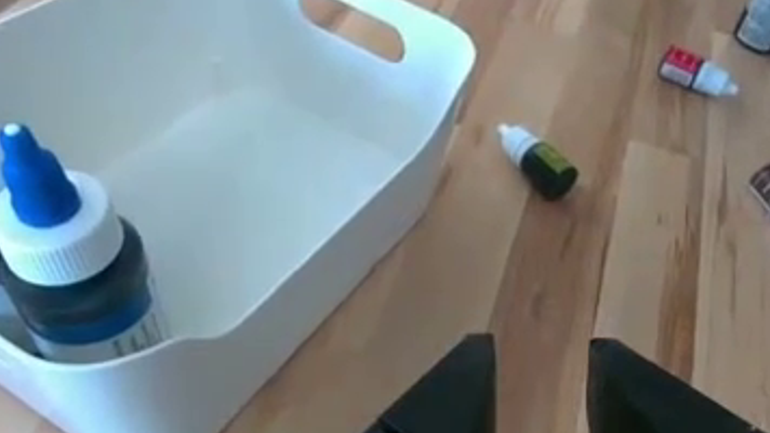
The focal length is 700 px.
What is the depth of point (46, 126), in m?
0.274
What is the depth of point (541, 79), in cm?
41.1
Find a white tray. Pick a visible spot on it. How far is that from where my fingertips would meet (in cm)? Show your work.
Where the fingertips would meet: at (554, 374), depth ≈ 11.0 cm
White tray: at (377, 94), depth ≈ 32.5 cm
Forward = object depth - fingertip depth = 32.5 - 11.0 = 21.5 cm
Right of the fingertips ≈ -6.2 cm
Down from the fingertips ≈ -9.2 cm
Distance = √(forward² + right² + down²) = √(21.5² + (-6.2)² + (-9.2)²) = 24.2 cm
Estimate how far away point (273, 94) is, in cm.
35.5
